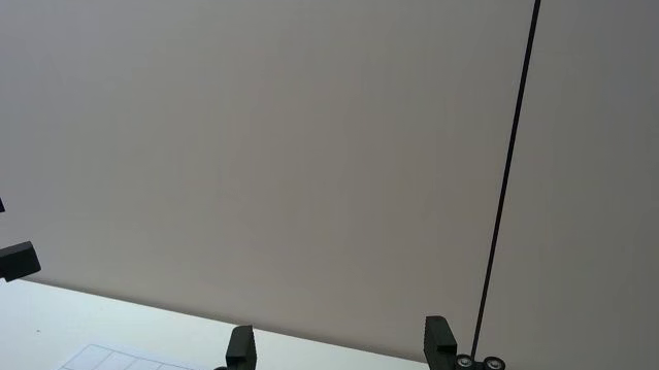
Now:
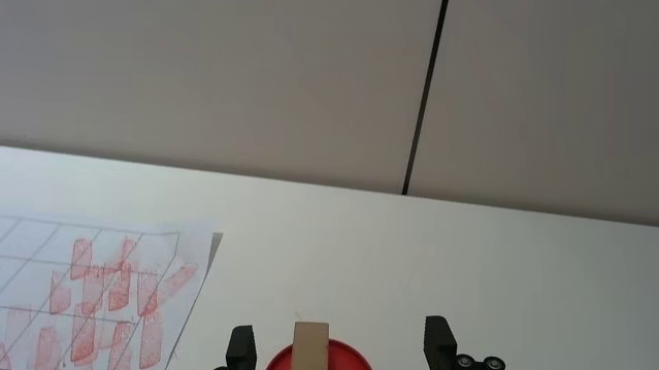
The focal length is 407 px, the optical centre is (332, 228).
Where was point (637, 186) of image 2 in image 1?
out of view
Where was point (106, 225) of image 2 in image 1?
out of view
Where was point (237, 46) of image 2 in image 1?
[351, 258]
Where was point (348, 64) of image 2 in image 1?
[428, 273]
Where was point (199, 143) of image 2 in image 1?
[313, 319]
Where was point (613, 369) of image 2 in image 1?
out of view
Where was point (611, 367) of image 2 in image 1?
out of view
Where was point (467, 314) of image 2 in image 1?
out of view
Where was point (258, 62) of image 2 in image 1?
[364, 268]
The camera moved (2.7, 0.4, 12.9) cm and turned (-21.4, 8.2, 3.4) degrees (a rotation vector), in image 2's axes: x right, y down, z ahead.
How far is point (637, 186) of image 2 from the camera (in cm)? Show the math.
Same point in image 1: out of view, so can't triangulate
Depth ≈ 35.5 cm
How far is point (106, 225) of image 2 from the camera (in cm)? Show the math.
Same point in image 1: out of view, so can't triangulate
Depth ≈ 31.9 cm
